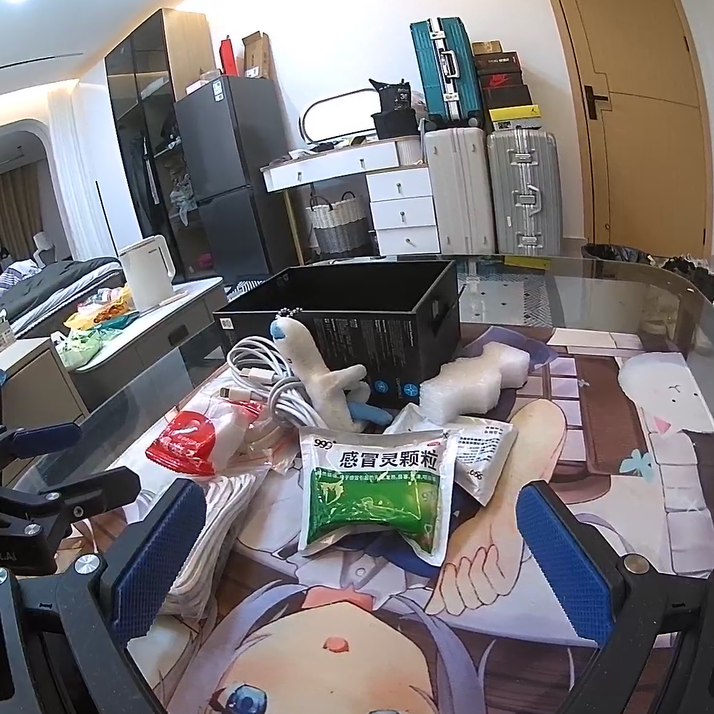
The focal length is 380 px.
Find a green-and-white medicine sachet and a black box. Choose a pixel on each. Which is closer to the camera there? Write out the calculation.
Green-and-white medicine sachet: pixel (362, 481), depth ≈ 18.1 cm
Black box: pixel (389, 317), depth ≈ 22.8 cm
Comparison: 18.1 < 22.8
Closer to the camera: green-and-white medicine sachet
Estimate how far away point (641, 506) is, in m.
0.15
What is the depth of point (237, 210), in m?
2.14
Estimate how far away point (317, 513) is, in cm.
17.5
